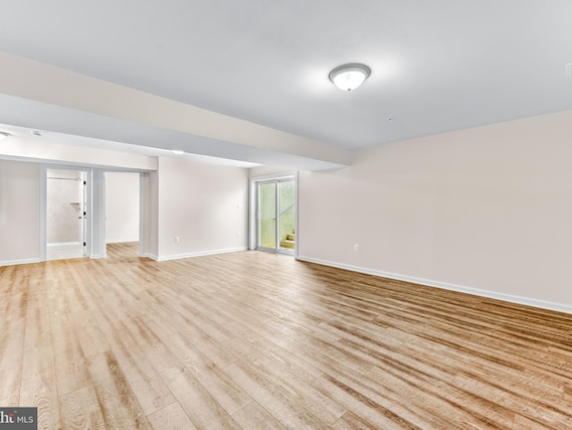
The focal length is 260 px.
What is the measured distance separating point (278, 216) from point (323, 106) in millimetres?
4509

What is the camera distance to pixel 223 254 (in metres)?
7.09

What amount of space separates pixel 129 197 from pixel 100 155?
13.6 feet

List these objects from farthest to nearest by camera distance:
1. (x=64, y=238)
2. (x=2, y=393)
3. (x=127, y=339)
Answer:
(x=64, y=238) → (x=127, y=339) → (x=2, y=393)

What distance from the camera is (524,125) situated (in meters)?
3.42

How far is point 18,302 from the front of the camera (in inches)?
135

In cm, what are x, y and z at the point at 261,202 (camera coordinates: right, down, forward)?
(-71, -36, 784)

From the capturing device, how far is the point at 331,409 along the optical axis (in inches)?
63.6

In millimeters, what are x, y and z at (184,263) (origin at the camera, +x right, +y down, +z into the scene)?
(-2270, 1080, 5915)

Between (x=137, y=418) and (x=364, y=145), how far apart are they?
486 centimetres

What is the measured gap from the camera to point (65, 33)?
184 centimetres

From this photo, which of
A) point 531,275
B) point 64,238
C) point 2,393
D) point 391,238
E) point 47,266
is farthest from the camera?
point 64,238

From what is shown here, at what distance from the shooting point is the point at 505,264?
11.6 feet

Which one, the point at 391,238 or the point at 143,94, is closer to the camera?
the point at 143,94

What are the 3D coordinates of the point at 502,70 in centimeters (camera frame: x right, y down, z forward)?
(190, -126, 228)

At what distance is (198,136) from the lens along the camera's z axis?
3.25 m

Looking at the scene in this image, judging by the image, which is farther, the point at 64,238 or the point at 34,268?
the point at 64,238

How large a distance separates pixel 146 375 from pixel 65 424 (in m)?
0.50

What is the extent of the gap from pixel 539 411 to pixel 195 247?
655cm

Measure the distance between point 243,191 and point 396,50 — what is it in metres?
6.23

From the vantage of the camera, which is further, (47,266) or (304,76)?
(47,266)

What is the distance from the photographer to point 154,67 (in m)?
2.28

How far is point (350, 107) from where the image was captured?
10.3ft
